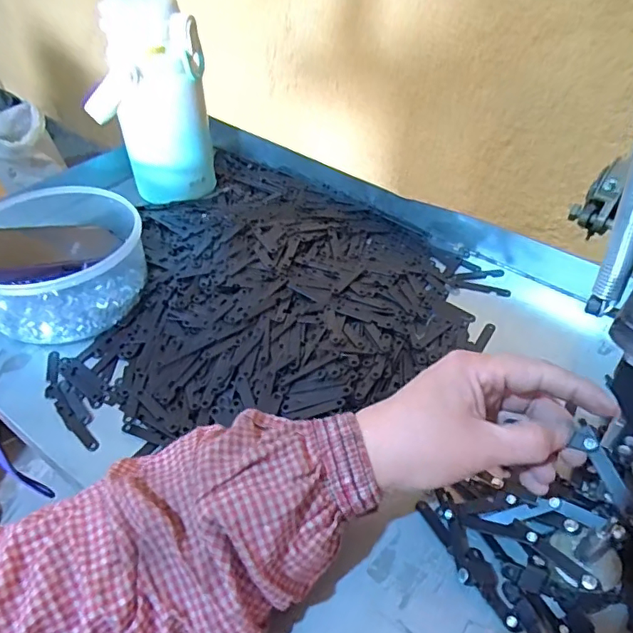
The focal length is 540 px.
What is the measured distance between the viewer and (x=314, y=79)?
4.910ft

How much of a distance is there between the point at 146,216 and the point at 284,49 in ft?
3.651

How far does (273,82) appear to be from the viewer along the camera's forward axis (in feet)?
5.220

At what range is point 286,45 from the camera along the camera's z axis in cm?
150.3

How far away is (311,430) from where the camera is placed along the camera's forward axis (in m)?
0.293

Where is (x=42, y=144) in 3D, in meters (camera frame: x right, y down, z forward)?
(-1.038, -0.650, 2.099)

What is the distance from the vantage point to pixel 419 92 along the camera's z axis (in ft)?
4.396

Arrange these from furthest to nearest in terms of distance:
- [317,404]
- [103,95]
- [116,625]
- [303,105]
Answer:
1. [303,105]
2. [103,95]
3. [317,404]
4. [116,625]

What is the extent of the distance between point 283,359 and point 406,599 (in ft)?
0.627

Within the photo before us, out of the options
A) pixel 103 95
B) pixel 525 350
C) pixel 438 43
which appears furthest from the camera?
pixel 438 43

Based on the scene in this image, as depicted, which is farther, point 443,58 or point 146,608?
point 443,58

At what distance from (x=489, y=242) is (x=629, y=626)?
1.190ft

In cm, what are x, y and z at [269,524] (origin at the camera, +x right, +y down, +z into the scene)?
(-2.2, 9.9, 25.3)

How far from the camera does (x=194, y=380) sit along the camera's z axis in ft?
1.372

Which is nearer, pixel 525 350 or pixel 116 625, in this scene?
pixel 116 625

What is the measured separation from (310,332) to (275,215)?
18.4 cm

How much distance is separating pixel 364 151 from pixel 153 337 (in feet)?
3.923

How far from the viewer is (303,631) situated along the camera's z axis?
0.964ft

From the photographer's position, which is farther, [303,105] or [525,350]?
[303,105]

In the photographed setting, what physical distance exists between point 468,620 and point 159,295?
35.4 centimetres

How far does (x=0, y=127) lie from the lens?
7.057ft

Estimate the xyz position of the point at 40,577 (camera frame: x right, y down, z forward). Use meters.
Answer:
(-0.131, 0.124, 0.252)

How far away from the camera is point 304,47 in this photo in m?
1.472
